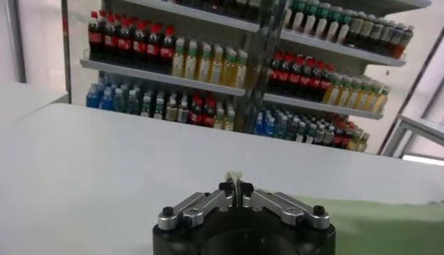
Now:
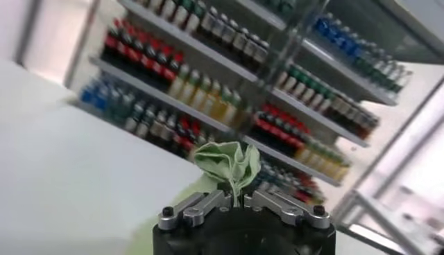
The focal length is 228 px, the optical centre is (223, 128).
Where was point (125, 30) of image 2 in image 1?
[106, 21]
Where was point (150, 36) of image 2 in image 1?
[135, 19]
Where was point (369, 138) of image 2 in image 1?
[404, 54]
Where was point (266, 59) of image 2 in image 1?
[263, 1]
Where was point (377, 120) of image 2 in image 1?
[409, 30]
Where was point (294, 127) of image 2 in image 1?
[315, 68]
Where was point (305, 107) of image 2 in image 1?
[321, 42]
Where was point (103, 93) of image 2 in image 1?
[107, 94]
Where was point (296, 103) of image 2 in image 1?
[310, 40]
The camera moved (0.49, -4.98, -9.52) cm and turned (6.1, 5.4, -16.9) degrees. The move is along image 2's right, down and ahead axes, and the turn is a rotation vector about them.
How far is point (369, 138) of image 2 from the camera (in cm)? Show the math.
Same point in image 1: (404, 54)
Lens distortion: small
Without the rotation = (404, 54) rotated by (-6.1, -5.4, 16.9) degrees = (378, 131)
Shift in x = 378 − 369 = 9 px, too small to triangulate
Depth ≈ 170.7 cm
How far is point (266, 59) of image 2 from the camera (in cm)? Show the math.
Same point in image 1: (263, 1)
Lens distortion: small
Without the rotation = (263, 1) rotated by (-6.1, -5.4, 16.9) degrees = (269, 45)
Shift in y = 45 − 59 = -14 px
Pixels from centre = 45 − 128 = -83 px
Depth = (focal length × move down − pixels from centre × move ahead) ÷ shift = (228 × (-4.98) − (-83) × (-9.52)) ÷ (-14) = (-1135.44 − 790.16) ÷ (-14) = -1925.6 ÷ (-14) = 137.5 cm
